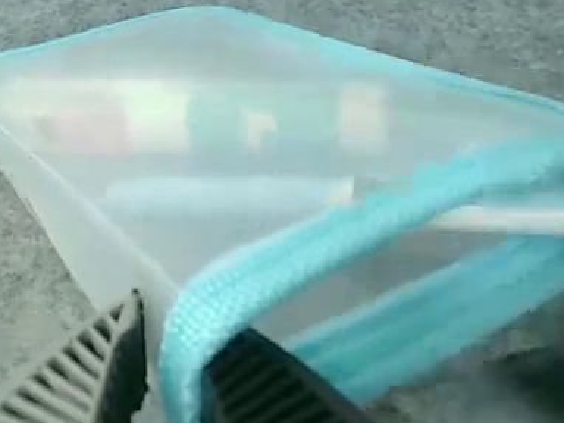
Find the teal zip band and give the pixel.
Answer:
(342, 234)

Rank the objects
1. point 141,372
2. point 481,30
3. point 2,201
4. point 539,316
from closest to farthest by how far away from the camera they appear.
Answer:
point 141,372 < point 539,316 < point 2,201 < point 481,30

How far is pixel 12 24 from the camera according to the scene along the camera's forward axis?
1.060ft

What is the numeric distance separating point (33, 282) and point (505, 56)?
232 millimetres

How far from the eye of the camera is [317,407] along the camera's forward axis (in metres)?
0.096

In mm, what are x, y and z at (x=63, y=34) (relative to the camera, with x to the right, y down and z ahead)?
(-108, -88, 319)

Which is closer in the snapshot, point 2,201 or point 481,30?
point 2,201

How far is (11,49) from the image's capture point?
0.311 metres

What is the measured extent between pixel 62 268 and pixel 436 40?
20.4 centimetres

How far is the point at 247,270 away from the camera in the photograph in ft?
0.366

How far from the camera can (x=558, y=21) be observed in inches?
13.16

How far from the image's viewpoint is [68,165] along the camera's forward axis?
21.4 cm

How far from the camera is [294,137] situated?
23.5 cm

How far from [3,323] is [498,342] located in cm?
16.6

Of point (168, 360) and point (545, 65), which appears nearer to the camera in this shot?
point (168, 360)

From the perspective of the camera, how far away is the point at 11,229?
0.806ft

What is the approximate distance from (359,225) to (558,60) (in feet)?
0.785

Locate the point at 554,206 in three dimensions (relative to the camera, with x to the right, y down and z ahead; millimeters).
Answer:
(54, -1, 138)
